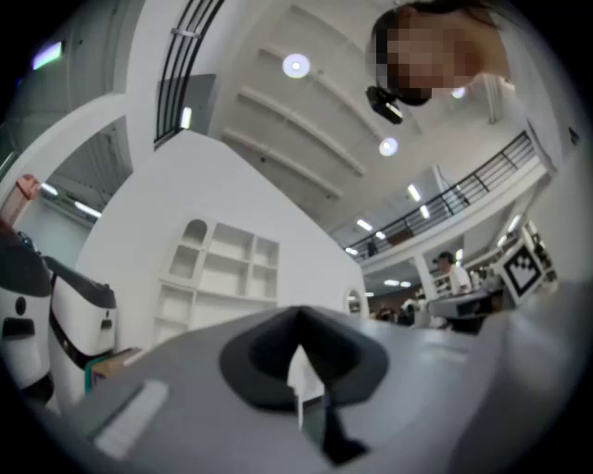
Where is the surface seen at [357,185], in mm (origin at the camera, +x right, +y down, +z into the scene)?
(2657, -2299, 5794)

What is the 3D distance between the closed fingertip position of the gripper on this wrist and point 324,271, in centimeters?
205.2

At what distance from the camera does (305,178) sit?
5.577m

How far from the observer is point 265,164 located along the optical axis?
4.986m

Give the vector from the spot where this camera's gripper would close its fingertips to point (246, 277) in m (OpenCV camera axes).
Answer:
(-0.479, 0.316, 1.082)

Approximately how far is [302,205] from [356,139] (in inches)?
144.05

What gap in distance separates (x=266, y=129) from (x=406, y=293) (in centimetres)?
961.4

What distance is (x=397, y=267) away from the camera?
4.065 meters

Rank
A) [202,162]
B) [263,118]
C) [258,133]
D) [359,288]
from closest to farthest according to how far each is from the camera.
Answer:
[202,162] < [359,288] < [263,118] < [258,133]

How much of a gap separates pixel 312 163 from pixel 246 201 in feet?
14.125

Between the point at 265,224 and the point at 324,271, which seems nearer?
the point at 265,224

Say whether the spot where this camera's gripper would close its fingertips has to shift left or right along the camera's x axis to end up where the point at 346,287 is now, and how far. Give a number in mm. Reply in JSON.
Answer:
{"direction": "right", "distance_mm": 797}

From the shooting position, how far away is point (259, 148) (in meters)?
4.417

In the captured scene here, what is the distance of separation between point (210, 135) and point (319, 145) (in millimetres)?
3623

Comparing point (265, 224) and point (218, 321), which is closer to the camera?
point (218, 321)

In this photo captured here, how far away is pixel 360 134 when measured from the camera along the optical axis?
414.9cm

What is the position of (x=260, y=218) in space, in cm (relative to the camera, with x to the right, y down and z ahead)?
(-50.0, -23.7, 182.7)

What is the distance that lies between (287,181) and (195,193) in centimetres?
471.7

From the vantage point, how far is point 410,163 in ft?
13.722

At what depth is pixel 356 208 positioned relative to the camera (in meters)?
6.001

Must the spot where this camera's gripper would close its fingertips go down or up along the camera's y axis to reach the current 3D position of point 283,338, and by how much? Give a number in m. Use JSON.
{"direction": "down", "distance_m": 0.027}

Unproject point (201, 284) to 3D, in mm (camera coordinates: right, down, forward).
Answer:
(-877, 439, 1084)

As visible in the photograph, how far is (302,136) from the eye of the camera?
14.140 ft

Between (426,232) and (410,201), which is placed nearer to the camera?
(426,232)

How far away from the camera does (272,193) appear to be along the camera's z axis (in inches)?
87.92

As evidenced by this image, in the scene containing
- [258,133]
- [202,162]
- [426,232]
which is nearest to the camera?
[202,162]

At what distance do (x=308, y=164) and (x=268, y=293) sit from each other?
205.87 inches
